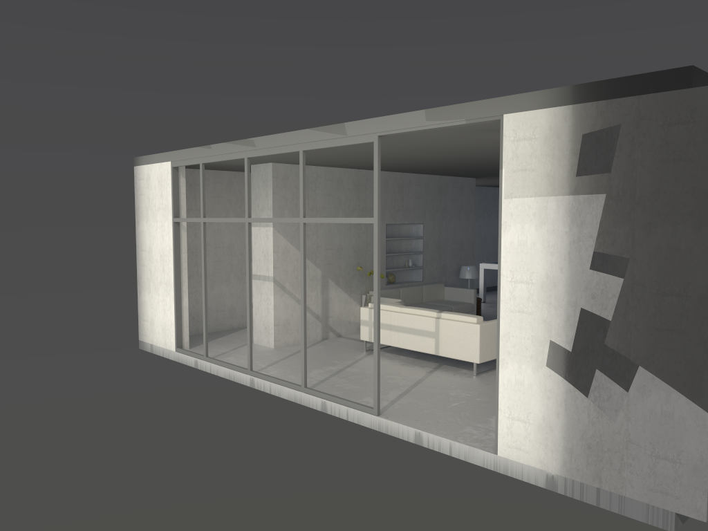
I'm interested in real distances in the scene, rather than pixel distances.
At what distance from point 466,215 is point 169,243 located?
5500 mm

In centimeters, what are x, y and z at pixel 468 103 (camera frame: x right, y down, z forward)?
(86, -121, 459)

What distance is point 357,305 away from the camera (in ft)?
30.8

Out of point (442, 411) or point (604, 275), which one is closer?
point (604, 275)

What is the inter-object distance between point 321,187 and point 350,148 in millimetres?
2333

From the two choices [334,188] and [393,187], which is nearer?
[334,188]

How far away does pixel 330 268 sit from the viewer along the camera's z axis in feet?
29.4

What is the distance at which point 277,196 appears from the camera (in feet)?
27.0

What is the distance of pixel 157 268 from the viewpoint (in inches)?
330

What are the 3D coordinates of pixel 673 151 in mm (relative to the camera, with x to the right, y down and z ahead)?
(1863, -664, 3580)

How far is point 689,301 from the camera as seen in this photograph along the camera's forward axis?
356 cm

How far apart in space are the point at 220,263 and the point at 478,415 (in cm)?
535

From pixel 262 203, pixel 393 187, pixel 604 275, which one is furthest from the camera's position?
pixel 393 187

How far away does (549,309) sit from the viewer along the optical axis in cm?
420

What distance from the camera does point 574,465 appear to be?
13.5ft

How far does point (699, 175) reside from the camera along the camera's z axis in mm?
3487

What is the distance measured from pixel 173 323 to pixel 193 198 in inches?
81.8

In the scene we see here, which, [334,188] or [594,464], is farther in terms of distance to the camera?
[334,188]

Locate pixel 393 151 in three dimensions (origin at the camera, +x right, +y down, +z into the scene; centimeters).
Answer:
(44, -126, 674)

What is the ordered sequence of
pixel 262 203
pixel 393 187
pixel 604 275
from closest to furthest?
pixel 604 275 < pixel 262 203 < pixel 393 187

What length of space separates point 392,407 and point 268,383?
1577 millimetres

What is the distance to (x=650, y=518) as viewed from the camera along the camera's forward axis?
3789 mm

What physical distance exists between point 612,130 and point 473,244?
25.0 feet
